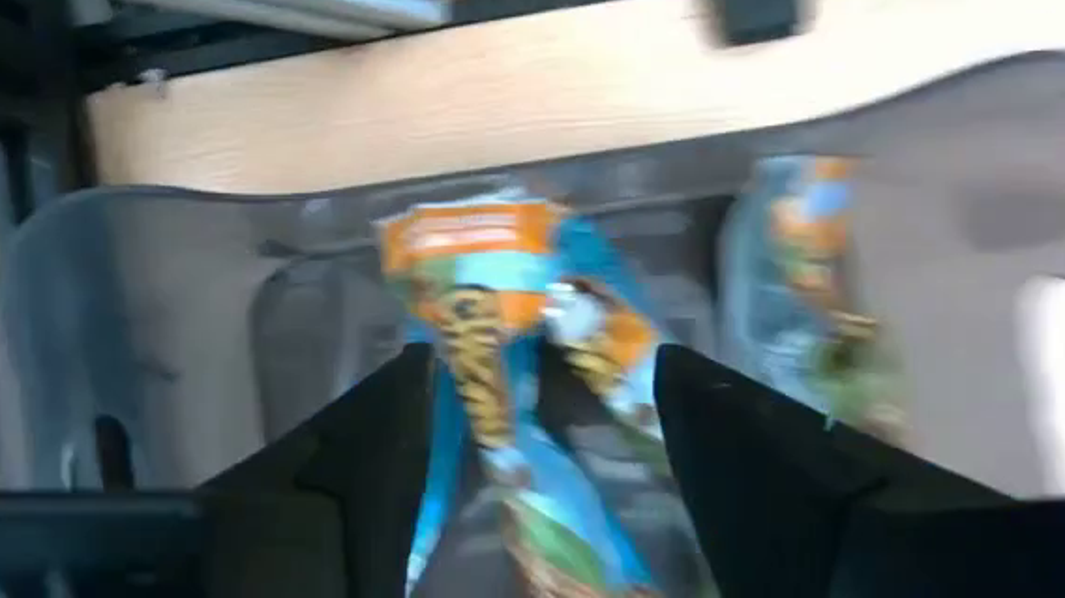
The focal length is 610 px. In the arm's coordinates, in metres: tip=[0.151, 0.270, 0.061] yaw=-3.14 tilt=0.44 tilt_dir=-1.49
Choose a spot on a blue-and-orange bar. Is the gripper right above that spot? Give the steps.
Blue-and-orange bar: at (514, 364)
Spot straight below the gripper: (540, 355)
Error right in the picture ≈ -0.006 m
Error up in the picture ≈ -0.002 m
Picture right, in the arm's axes = (cos(yaw), sin(yaw)) = (cos(-3.14), sin(-3.14)) = (-1.000, -0.002)
Picture up, in the arm's axes = (-sin(yaw), cos(yaw)) = (0.002, -1.000)
Move = error right × picture right + error up × picture up = -0.006 × (-1.000, -0.002) + (-0.002) × (0.002, -1.000) = (0.006, 0.002) m
New position = tip + move = (0.151, 0.270) + (0.006, 0.002) = (0.157, 0.272) m
Length of the move = √(0.006² + 0.002²) = 0.006 m
Lined up (within 0.02 m)? 0.006 < 0.02, so yes
